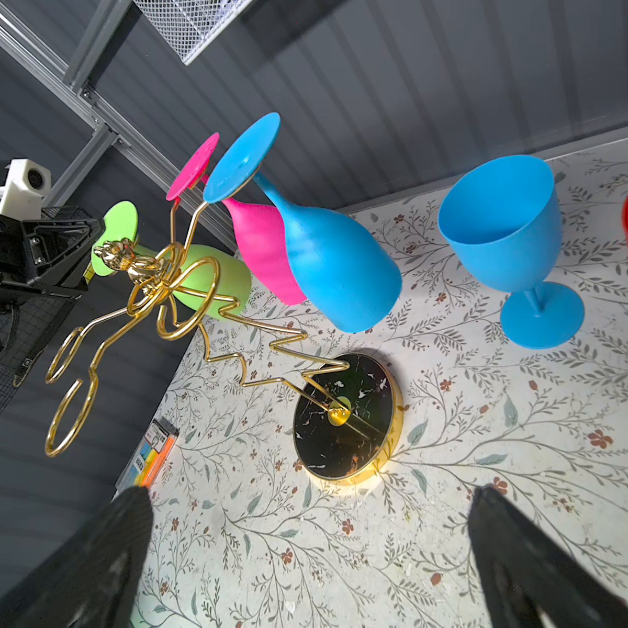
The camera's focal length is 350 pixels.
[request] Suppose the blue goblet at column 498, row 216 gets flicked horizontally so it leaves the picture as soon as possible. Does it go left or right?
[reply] right
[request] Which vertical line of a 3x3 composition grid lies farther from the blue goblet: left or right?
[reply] left
